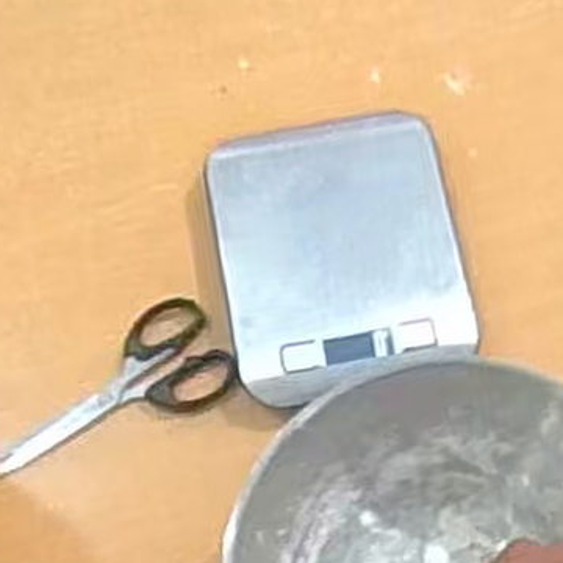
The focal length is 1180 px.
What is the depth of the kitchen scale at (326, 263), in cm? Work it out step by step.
Opposite edges: (245, 139), (306, 405)
Real span ~ 16.2 cm
Span in the image = sqrt((306 - 245)**2 + (405 - 139)**2) = 273 px
Distance from the camera = focal length * real span / span in the image = 1180 * 16.2 / 273 = 70.0 cm
